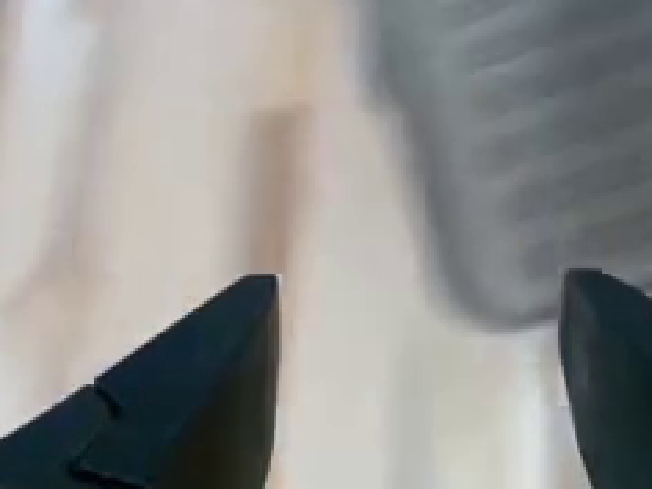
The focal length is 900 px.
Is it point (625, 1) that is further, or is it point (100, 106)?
point (100, 106)

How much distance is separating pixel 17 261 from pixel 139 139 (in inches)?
3.38

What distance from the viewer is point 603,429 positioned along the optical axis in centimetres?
9.3

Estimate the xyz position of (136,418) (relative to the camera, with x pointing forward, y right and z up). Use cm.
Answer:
(7.1, -1.5, -1.3)

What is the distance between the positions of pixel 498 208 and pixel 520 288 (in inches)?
1.06

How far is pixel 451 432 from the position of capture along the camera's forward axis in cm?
28.3

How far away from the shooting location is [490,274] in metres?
0.28

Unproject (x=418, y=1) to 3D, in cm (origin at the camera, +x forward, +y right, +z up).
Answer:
(31.5, 3.3, 8.7)

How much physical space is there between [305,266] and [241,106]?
75 millimetres

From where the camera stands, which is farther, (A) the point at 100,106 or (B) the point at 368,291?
(A) the point at 100,106

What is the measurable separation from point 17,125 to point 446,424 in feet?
0.87

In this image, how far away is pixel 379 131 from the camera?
316 mm

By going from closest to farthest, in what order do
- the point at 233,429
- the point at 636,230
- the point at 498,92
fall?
the point at 233,429
the point at 636,230
the point at 498,92

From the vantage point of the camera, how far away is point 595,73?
0.905 ft

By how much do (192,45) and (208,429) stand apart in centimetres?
32.4

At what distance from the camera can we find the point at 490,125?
0.29 meters

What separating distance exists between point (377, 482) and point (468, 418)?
3.8cm

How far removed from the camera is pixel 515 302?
276 millimetres

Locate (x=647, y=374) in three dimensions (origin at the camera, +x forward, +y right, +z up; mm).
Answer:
(82, 29, -12)

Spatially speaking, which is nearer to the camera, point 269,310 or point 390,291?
point 269,310

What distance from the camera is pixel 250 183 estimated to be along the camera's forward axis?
1.139ft

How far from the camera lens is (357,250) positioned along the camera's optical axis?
12.33 inches

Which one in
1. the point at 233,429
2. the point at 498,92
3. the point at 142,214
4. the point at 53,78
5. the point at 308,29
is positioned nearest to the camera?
the point at 233,429
